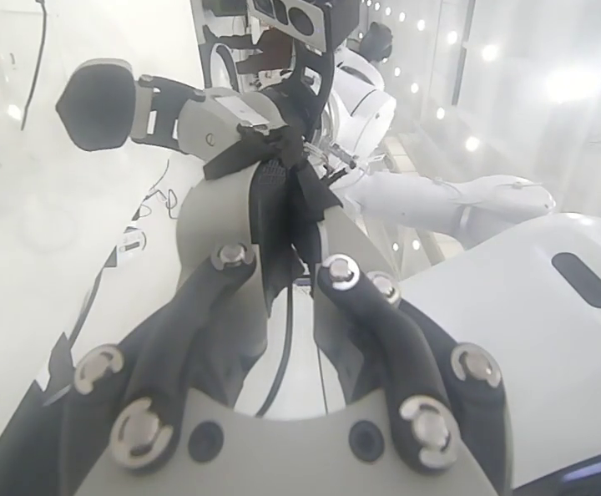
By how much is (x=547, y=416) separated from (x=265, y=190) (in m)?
0.35

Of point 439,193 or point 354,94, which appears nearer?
point 354,94

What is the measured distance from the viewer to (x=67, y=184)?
32.2 centimetres

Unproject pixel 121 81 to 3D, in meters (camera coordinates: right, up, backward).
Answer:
(-0.108, 0.102, -0.207)

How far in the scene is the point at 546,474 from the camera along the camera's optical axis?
35.2 centimetres

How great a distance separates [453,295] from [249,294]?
15.51 inches

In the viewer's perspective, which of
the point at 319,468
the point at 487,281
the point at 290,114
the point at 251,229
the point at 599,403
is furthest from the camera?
the point at 487,281

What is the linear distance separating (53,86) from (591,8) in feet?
16.68

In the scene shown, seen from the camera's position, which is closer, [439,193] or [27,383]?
[27,383]

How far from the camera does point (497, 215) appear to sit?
1.866ft

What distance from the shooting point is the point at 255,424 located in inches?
2.67

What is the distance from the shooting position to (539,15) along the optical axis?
3973 millimetres

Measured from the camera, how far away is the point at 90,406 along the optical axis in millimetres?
75

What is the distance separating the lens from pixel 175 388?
0.07 meters

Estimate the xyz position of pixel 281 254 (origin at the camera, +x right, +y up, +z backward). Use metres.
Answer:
(-0.006, 0.000, -0.129)

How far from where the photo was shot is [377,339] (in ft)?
0.27

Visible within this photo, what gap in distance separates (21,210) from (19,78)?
0.10 meters

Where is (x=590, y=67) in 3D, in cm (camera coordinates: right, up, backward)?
(304.6, 191.9, -362.7)

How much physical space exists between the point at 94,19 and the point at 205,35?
9.269ft

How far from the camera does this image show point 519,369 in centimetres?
36.7

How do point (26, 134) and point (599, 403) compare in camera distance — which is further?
point (599, 403)

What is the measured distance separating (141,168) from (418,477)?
480mm

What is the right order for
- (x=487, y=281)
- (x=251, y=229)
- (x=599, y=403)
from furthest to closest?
(x=487, y=281) → (x=599, y=403) → (x=251, y=229)
